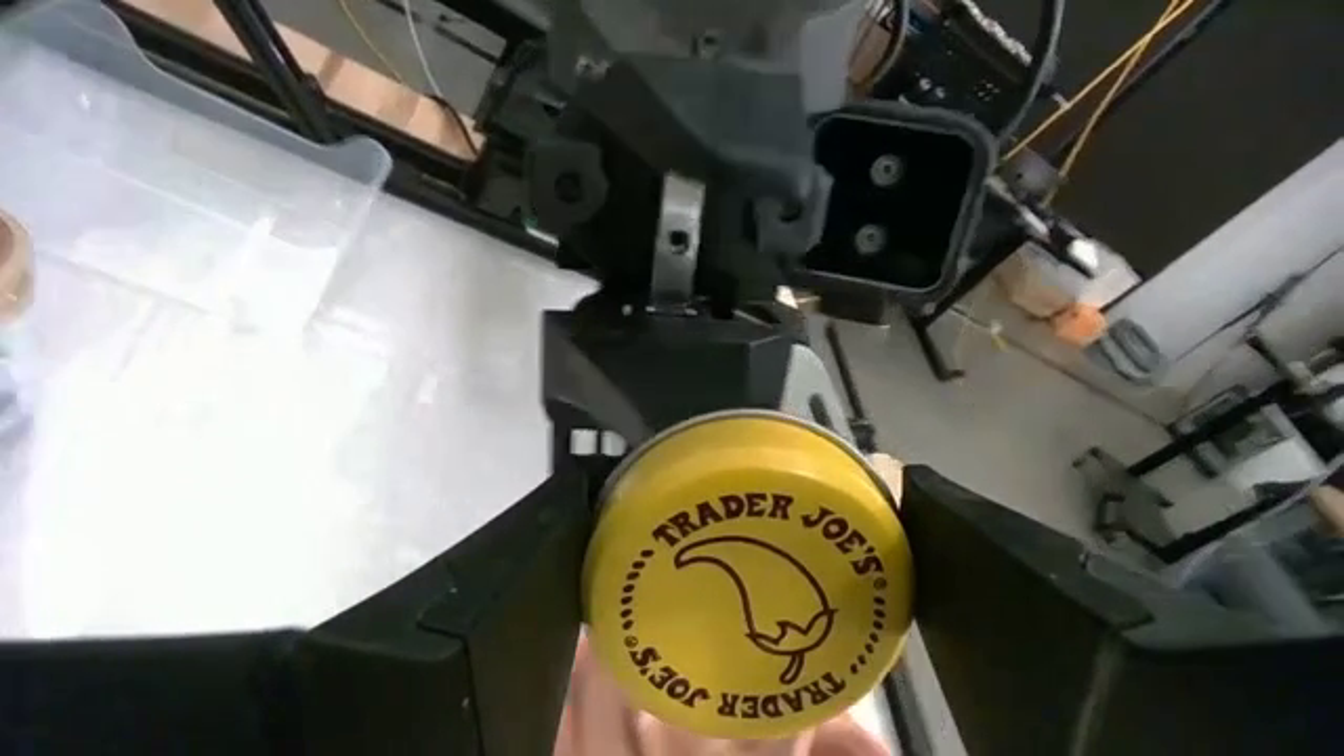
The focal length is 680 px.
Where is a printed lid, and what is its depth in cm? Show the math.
Pixel: (748, 568)
Endpoints: (582, 574), (914, 574)
Span in pixels = 914 - 582 = 332 px
Real span: about 4.5 cm
Depth = focal length * real span / span in pixels = 680 * 4.5 / 332 = 9.2 cm
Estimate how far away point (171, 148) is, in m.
0.480
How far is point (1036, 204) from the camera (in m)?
3.031
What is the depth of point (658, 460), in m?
0.092
